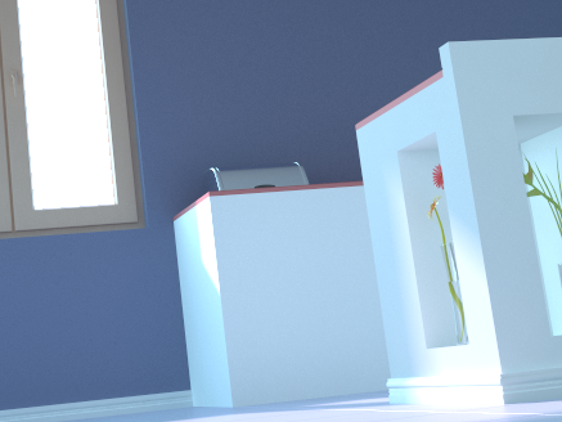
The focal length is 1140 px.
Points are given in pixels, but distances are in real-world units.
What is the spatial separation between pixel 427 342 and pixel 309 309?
4.14 ft

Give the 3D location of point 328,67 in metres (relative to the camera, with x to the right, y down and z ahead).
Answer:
(0.20, -0.62, 4.94)

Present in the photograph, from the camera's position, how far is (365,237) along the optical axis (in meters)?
4.22

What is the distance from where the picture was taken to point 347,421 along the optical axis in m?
2.44

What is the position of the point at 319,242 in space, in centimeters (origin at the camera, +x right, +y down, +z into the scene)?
(13, 11, 416)

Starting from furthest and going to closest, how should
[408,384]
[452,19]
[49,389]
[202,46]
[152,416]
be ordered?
[452,19] → [202,46] → [49,389] → [152,416] → [408,384]

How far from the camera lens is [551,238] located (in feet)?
9.65

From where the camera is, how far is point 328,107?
491cm

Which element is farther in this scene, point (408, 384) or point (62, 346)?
point (62, 346)

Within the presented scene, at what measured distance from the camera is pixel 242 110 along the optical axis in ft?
15.7

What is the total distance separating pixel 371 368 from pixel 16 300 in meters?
1.38

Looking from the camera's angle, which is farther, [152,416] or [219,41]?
[219,41]

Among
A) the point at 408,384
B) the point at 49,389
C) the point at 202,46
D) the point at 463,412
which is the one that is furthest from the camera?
the point at 202,46

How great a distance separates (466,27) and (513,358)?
2.89 m

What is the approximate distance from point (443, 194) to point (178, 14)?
7.08 ft

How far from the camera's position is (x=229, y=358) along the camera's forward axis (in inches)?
157

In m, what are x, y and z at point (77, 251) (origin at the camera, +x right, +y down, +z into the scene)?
(-0.80, 0.16, 4.48)

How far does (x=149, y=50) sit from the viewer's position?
4.71 m

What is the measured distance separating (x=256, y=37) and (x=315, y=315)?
53.5 inches

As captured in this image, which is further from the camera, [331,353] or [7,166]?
[7,166]

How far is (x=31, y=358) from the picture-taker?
4.37 metres

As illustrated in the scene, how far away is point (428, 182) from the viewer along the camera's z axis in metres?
2.94

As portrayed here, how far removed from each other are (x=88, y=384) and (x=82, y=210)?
2.25 ft
